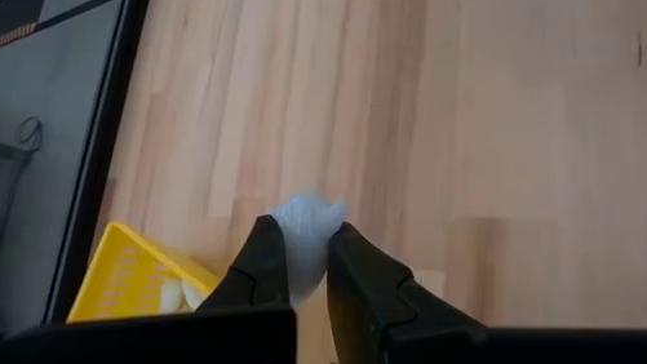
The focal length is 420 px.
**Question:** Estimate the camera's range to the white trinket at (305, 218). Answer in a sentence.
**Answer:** The camera depth at the white trinket at (305, 218) is 0.100 m.

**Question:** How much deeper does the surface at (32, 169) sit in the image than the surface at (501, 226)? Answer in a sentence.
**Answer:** How much farther the surface at (32, 169) is than the surface at (501, 226) from the camera: 1.933 m.

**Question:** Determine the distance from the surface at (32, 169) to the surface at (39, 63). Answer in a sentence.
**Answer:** A straight line from the surface at (32, 169) to the surface at (39, 63) would be 0.748 m long.

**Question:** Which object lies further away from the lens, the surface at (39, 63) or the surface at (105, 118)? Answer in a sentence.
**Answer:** Between the surface at (105, 118) and the surface at (39, 63), the one that lies farther from the camera is the surface at (39, 63).

